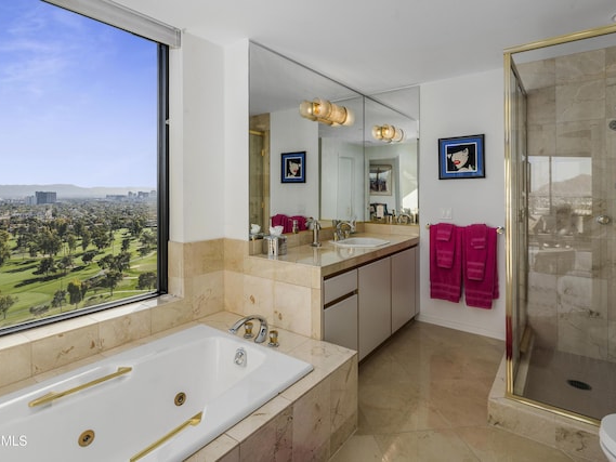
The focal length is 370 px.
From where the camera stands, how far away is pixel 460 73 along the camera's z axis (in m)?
3.30

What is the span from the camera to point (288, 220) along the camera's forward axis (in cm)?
301

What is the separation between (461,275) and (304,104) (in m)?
2.05

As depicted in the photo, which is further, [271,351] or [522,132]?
[522,132]

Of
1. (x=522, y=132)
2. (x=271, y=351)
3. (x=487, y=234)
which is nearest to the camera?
(x=271, y=351)

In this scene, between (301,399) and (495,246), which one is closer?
(301,399)

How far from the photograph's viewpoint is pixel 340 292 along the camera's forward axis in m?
2.42

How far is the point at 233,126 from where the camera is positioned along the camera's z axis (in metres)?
2.65

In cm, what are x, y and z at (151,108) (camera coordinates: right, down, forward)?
(-103, -80, 240)

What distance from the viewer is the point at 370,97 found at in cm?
389

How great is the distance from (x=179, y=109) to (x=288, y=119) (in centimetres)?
88

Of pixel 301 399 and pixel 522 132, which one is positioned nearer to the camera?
pixel 301 399

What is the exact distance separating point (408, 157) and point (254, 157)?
68.9 inches

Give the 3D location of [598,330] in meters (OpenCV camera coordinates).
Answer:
(1.88, 0.65, 2.47)

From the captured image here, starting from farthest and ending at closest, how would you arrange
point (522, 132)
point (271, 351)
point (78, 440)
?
point (522, 132) > point (271, 351) > point (78, 440)

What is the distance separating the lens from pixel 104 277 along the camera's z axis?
2.22m

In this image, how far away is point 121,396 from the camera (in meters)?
1.72

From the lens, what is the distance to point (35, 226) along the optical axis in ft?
6.24

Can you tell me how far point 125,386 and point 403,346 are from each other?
2213 mm

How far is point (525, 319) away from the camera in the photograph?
2496 mm

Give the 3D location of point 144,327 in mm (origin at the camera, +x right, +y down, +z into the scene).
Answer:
(-999, 588, 2233)

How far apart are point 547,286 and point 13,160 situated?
3273 mm

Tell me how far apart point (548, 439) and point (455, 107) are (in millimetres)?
2650
